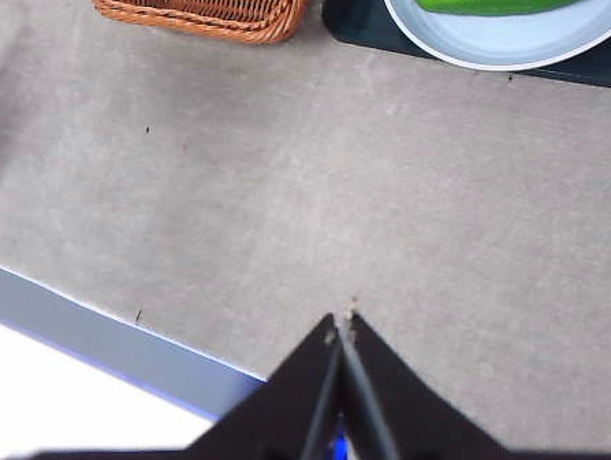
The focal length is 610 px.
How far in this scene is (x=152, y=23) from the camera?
1.599 ft

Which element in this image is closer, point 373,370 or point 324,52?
point 373,370

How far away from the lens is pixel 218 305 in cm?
46.8

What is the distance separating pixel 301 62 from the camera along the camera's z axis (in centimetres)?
49.0

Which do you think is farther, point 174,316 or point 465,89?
point 174,316

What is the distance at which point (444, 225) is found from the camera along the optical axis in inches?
16.34

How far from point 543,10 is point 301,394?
39.6 cm

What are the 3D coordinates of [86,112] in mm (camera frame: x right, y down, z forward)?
(-196, -106, 567)

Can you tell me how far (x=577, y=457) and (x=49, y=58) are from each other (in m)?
0.636

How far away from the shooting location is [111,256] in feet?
1.698

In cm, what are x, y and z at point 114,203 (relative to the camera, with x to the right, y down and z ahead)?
(-16.1, -2.3, 53.0)

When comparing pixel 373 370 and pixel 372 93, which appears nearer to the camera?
pixel 373 370

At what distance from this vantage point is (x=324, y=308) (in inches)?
17.11

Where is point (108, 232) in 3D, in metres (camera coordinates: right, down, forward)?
(-0.163, 0.001, 0.525)

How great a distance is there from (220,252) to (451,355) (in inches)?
7.51

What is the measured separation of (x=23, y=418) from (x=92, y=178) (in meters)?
0.200

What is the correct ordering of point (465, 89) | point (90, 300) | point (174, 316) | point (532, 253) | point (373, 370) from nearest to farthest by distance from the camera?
point (373, 370) < point (532, 253) < point (465, 89) < point (174, 316) < point (90, 300)

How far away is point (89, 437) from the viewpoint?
482mm

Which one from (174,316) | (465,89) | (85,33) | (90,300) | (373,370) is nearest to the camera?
(373,370)

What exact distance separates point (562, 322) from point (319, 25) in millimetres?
291

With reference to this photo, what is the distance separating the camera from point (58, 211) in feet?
1.810

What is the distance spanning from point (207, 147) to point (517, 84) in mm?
246

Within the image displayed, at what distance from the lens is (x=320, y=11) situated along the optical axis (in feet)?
1.618
